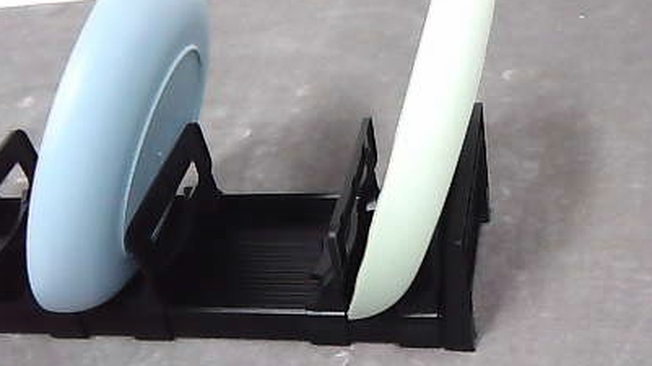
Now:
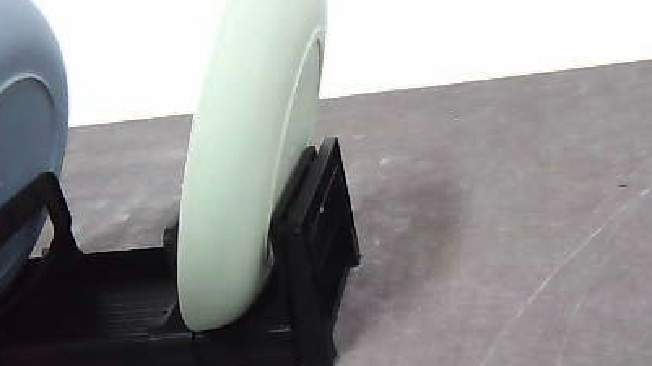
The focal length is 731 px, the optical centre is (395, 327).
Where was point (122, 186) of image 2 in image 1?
[235, 87]
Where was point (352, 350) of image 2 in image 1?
[491, 331]
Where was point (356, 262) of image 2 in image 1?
[487, 219]
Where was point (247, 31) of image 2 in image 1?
[441, 83]
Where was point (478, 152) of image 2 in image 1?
[609, 70]
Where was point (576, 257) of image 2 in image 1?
out of view
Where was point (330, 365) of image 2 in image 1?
[472, 347]
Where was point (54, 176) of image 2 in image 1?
[198, 125]
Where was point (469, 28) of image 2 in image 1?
out of view
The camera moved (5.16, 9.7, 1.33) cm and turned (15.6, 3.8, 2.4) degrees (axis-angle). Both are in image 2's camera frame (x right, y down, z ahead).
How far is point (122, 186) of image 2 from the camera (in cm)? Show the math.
In image 1: (235, 87)
Lens distortion: small
With the camera's turn undone = (235, 87) rotated by (-15.6, -3.8, -2.4) degrees = (187, 300)
Parallax in y = 300 − 186 = 114 px
Pixels from centre = 300 − 327 = -27 px
Depth = (focal length × move down − pixels from centre × move ahead) ÷ parallax = (731 × 9.7 − (-27) × 1.33) ÷ 114 = (7090.7 − (-35.91)) ÷ 114 = 7126.61 ÷ 114 = 62.5 cm
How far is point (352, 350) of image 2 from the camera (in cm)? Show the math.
In image 1: (491, 331)
Lens distortion: small
With the camera's turn undone = (491, 331) rotated by (-15.6, -3.8, -2.4) degrees = (449, 531)
Parallax in y = 531 − 350 = 181 px
Pixels from centre = 531 − 327 = 204 px
Depth = (focal length × move down − pixels from centre × move ahead) ÷ parallax = (731 × 9.7 − 204 × 1.33) ÷ 181 = (7090.7 − 271.32) ÷ 181 = 6819.38 ÷ 181 = 37.7 cm
